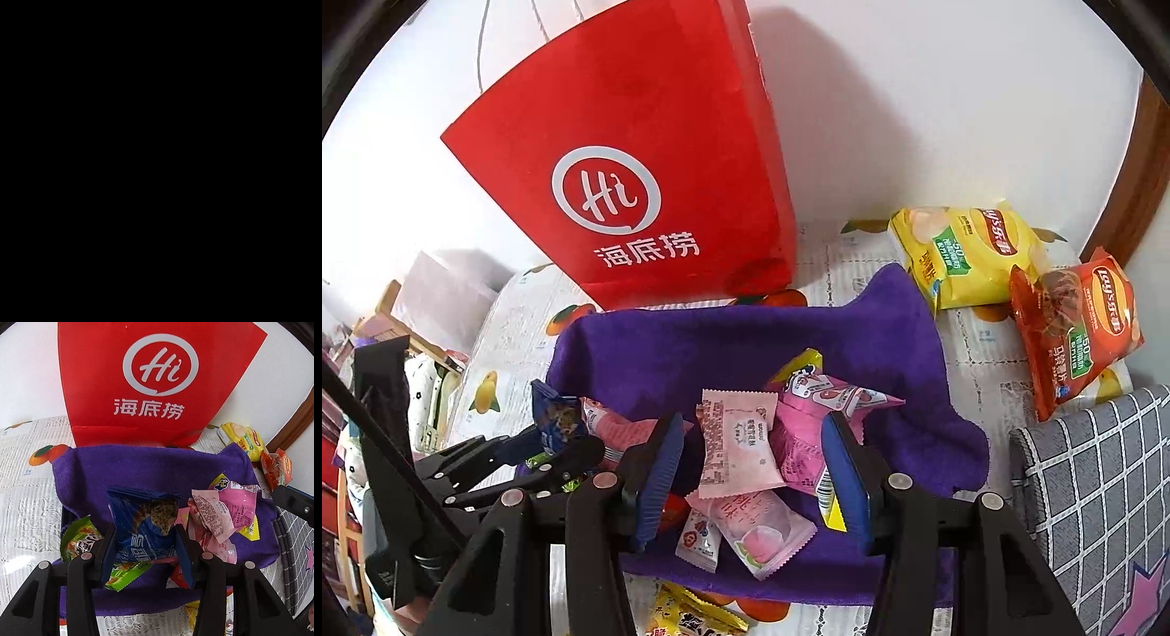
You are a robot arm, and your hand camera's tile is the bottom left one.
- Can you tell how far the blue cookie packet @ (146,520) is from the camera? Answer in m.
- about 0.097 m
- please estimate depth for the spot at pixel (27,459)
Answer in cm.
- about 18.7 cm
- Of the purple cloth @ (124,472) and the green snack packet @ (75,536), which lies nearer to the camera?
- the green snack packet
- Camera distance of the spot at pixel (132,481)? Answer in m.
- about 0.210 m
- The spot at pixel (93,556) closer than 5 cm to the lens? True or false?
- false
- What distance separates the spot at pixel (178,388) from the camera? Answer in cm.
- about 15.8 cm
